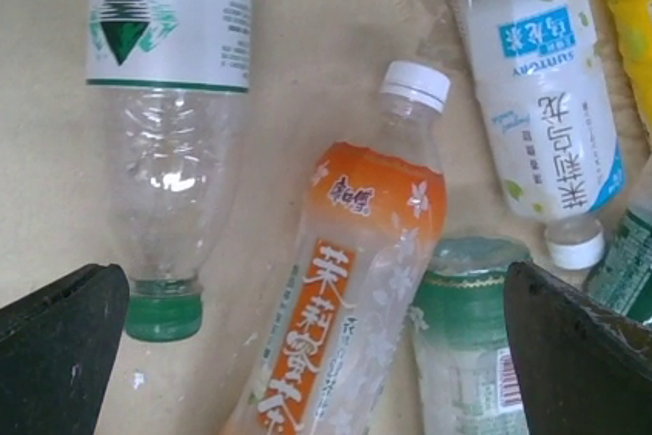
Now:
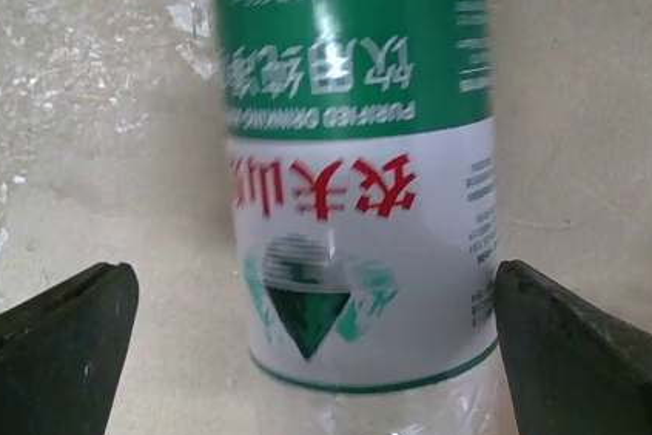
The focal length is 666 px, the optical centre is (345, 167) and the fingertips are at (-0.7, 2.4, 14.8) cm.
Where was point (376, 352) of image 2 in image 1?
[160, 61]
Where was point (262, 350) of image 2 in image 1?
[93, 69]
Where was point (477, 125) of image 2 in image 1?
out of view
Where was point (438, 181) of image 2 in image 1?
out of view
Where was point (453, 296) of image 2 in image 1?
[209, 32]
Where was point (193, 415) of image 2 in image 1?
[49, 204]
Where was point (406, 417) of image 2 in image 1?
[176, 106]
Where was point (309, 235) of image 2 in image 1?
out of view
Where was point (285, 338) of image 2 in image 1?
[109, 54]
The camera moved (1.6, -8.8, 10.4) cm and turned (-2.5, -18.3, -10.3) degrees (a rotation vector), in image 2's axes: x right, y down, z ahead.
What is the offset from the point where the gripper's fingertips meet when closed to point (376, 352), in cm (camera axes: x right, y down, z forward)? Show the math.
Same point in image 1: (160, 61)
Lens distortion: small
Corrected for the turn = (160, 61) rotated by (2.5, 18.3, 10.3) degrees = (399, 23)
Parallax in y = 23 − 352 = -329 px
Pixels from centre = 23 − 167 = -144 px
Depth = (focal length × move down − pixels from centre × move ahead) ÷ parallax = (666 × (-8.8) − (-144) × 10.4) ÷ (-329) = (-5860.8 − (-1497.6)) ÷ (-329) = -4363.2 ÷ (-329) = 13.3 cm
Right of the camera = (x − centre x) × depth ÷ focal length = (376 − 345) × 13.3 ÷ 666 = 0.6 cm
Down from the camera = (y − centre y) × depth ÷ focal length = (352 − 167) × 13.3 ÷ 666 = 3.7 cm
From the fingertips = (right, down, depth) − fingertips = (0.6, 3.7, 13.3) − (-0.7, 2.4, 14.8) = (1.3, 1.3, -1.5) cm
Between the fingers? yes
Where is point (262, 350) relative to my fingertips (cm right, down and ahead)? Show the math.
Same point in image 1: (93, 69)
Lens distortion: small
Corrected for the turn = (93, 69) rotated by (2.5, 18.3, 10.3) degrees = (337, 23)
Parallax in y = 23 − 350 = -327 px
Pixels from centre = 23 − 167 = -144 px
Depth = (focal length × move down − pixels from centre × move ahead) ÷ parallax = (666 × (-8.8) − (-144) × 10.4) ÷ (-327) = (-5860.8 − (-1497.6)) ÷ (-327) = -4363.2 ÷ (-327) = 13.3 cm
Right of the camera = (x − centre x) × depth ÷ focal length = (262 − 345) × 13.3 ÷ 666 = -1.7 cm
Down from the camera = (y − centre y) × depth ÷ focal length = (350 − 167) × 13.3 ÷ 666 = 3.7 cm
From the fingertips = (right, down, depth) − fingertips = (-1.7, 3.7, 13.3) − (-0.7, 2.4, 14.8) = (-1.0, 1.3, -1.5) cm
Between the fingers? yes
